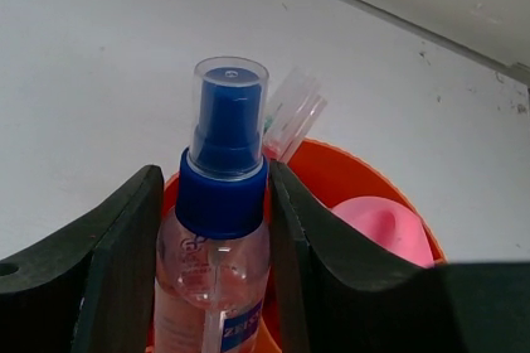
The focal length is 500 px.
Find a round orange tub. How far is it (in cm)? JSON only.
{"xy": [358, 177], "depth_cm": 24.2}
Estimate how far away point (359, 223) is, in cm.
15.4
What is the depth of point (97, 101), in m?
0.319
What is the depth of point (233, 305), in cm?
12.7
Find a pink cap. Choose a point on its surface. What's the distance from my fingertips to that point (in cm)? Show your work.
Where the fingertips would meet: pixel (216, 175), depth: about 14.9 cm
Pink cap: pixel (383, 227), depth: about 15.2 cm
Forward = object depth - fingertip depth = 15.2 - 14.9 = 0.3 cm
Right of the fingertips: about 5.1 cm
Down from the fingertips: about 1.7 cm
Distance = sqrt(forward^2 + right^2 + down^2) = sqrt(0.3^2 + 5.1^2 + 1.7^2) = 5.4 cm
